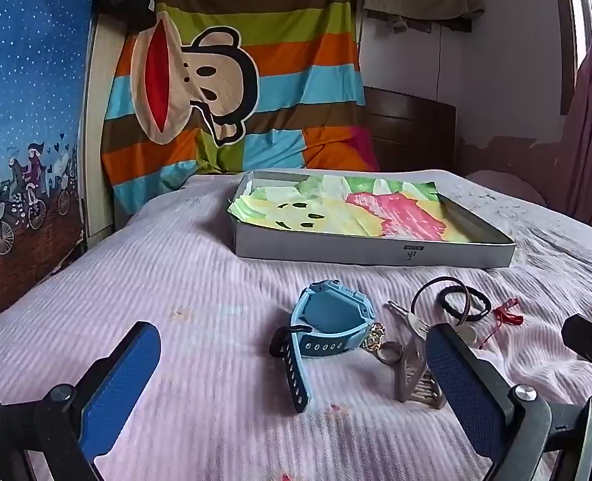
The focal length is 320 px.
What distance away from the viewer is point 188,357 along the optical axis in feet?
0.537

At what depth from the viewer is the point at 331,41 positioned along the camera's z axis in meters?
1.466

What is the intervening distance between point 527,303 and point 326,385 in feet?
0.798

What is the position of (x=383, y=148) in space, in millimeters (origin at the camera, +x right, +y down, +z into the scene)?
(505, -531, 1736)

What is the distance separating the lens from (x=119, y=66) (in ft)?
3.788

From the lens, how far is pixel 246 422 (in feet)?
0.455

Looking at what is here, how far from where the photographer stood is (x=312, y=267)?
0.306 m

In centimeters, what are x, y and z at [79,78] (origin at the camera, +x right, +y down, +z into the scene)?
(-79.6, -59.4, 85.4)

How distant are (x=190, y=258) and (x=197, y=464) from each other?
173 millimetres

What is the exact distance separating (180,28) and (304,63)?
2.253ft

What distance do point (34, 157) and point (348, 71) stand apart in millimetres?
1510

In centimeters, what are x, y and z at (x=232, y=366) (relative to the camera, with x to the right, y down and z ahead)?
(-3.6, 7.2, 16.8)

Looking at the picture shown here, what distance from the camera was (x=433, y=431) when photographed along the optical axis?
0.451 ft

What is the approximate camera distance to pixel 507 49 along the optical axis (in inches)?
47.06

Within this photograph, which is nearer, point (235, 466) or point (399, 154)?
point (235, 466)

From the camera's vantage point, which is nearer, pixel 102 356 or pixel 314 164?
pixel 102 356

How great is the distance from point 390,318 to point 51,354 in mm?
249

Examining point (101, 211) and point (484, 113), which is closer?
point (101, 211)

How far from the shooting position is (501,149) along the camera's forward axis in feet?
4.457

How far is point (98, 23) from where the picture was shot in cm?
90.1

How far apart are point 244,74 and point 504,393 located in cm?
168.7

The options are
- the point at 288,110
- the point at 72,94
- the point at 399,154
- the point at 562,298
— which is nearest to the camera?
the point at 562,298

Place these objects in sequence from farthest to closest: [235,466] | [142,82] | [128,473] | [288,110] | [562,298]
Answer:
[288,110] → [142,82] → [562,298] → [235,466] → [128,473]
